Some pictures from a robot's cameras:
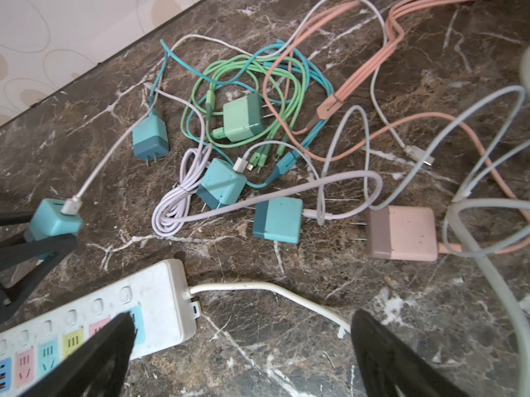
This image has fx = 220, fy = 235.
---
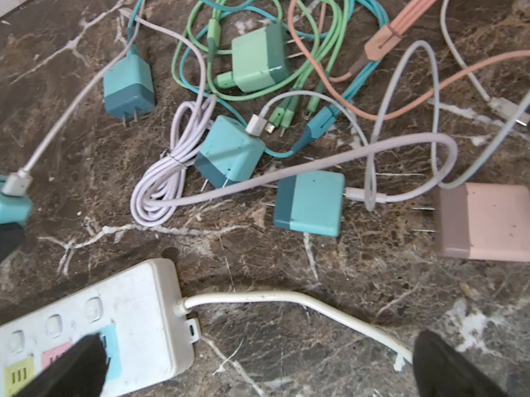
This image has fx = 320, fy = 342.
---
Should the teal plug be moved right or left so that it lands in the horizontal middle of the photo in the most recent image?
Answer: right
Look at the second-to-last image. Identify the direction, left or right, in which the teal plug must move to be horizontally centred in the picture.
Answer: right
